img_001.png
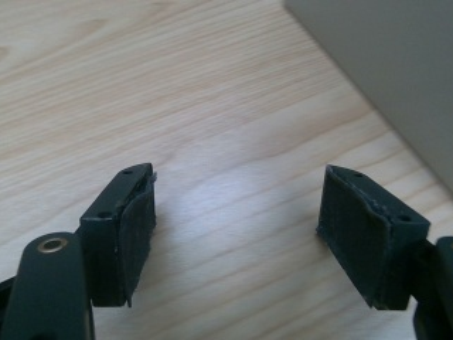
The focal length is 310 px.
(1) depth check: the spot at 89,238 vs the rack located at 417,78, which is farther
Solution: the rack located at 417,78
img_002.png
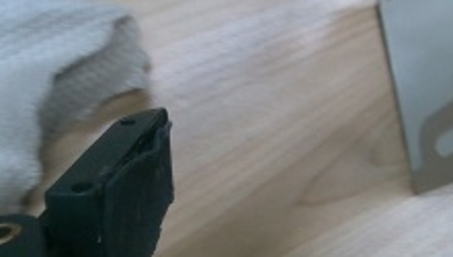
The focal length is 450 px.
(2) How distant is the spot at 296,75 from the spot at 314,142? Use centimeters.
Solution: 2.7 cm
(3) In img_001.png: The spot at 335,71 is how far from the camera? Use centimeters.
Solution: 15.2 cm
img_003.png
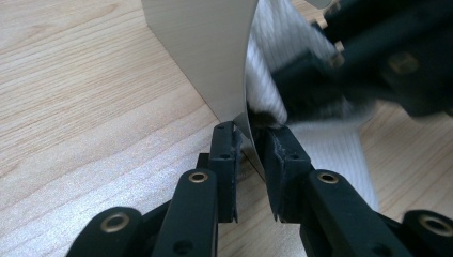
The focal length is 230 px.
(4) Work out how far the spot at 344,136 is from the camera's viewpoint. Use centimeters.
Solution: 10.5 cm
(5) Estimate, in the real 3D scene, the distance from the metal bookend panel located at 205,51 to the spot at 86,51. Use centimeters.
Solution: 9.7 cm
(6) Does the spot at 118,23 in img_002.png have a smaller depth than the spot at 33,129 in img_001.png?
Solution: no
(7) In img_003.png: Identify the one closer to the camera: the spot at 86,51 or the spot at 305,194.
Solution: the spot at 305,194
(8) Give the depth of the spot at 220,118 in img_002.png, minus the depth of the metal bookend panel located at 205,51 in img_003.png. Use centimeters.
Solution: 7.0 cm
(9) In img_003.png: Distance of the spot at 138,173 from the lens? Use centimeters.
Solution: 10.6 cm
